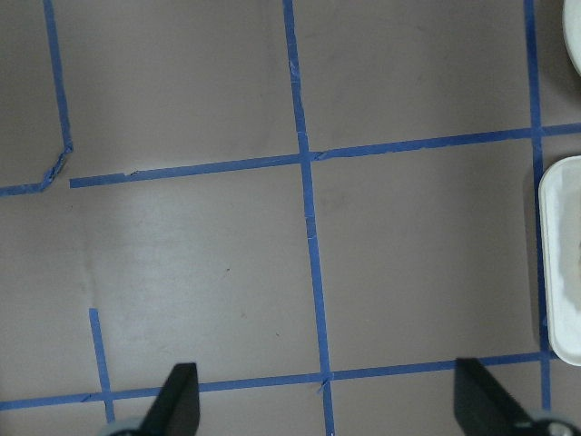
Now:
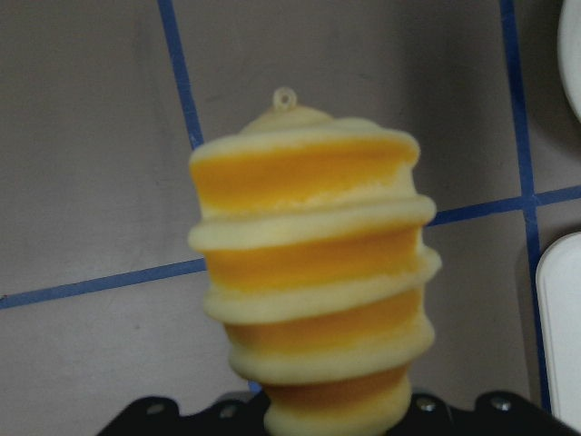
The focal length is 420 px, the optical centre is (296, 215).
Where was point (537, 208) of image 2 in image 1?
[543, 138]
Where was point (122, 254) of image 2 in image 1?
[228, 147]
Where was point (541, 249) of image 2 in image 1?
[544, 169]
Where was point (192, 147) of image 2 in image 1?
[290, 70]
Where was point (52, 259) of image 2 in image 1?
[176, 146]
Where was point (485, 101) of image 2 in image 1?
[507, 53]
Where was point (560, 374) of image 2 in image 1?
[555, 273]
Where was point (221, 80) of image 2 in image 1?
[316, 23]
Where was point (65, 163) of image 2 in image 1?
[197, 74]
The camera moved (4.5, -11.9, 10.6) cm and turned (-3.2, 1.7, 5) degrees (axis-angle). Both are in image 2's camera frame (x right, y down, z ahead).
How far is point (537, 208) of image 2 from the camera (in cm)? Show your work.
In image 1: (543, 138)
Lens distortion: small
Corrected for the turn = (543, 138) rotated by (3.2, -1.7, -5) degrees = (521, 94)
Shift in y = 94 - 208 = -114 px
Pixels from centre = 94 - 215 = -121 px
Depth = (focal length * move down - pixels from centre * move ahead) / shift = (420 * (-11.9) - (-121) * 10.6) / (-114) = (-4998 - (-1282.6)) / (-114) = -3715.4 / (-114) = 32.6 cm
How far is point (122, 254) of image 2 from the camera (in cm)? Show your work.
In image 1: (228, 147)
Lens distortion: small
Corrected for the turn = (228, 147) rotated by (3.2, -1.7, -5) degrees = (208, 129)
Shift in y = 129 - 254 = -125 px
Pixels from centre = 129 - 215 = -86 px
Depth = (focal length * move down - pixels from centre * move ahead) / shift = (420 * (-11.9) - (-86) * 10.6) / (-125) = (-4998 - (-911.6)) / (-125) = -4086.4 / (-125) = 32.7 cm
